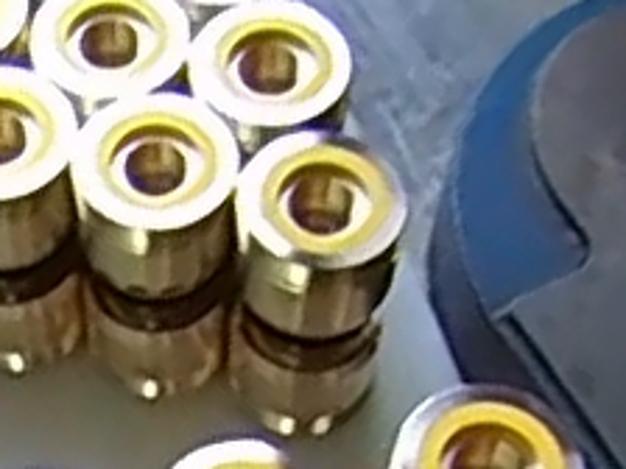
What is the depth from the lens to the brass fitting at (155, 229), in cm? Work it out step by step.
Edges: (155, 93), (155, 401)
Physical size parallel to the image plane: about 8.4 cm
Size in pixels = 401 - 93 = 308 px
Focal length: about 1650 px
Depth = focal length * physical size / size in pixels = 1650 * 8.4 / 308 = 45.0 cm
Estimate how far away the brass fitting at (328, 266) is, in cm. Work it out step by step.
Edges: (336, 136), (282, 436)
Physical size parallel to the image plane: about 8.2 cm
Size in pixels = sqrt((336 - 282)^2 + (436 - 136)^2) = 305 px
Depth = focal length * physical size / size in pixels = 1650 * 8.2 / 305 = 44.4 cm
